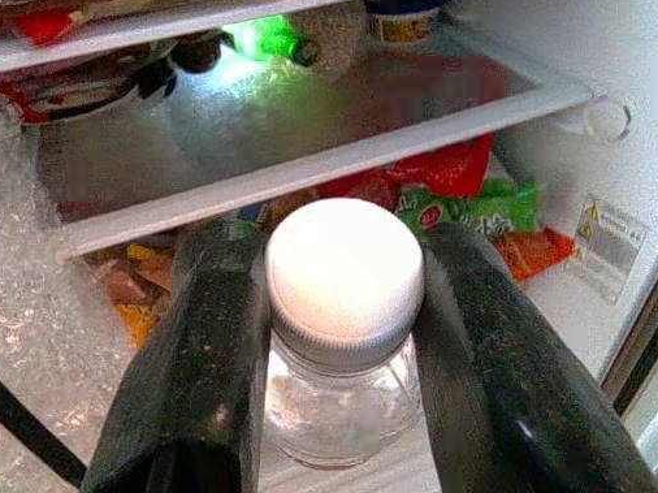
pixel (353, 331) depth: 8.0 cm.
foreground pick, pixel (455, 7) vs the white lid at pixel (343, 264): The white lid at pixel (343, 264).
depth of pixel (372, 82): 52.1 cm.
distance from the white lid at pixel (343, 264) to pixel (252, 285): 1.7 cm.
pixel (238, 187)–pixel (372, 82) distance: 21.0 cm.
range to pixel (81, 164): 43.8 cm.
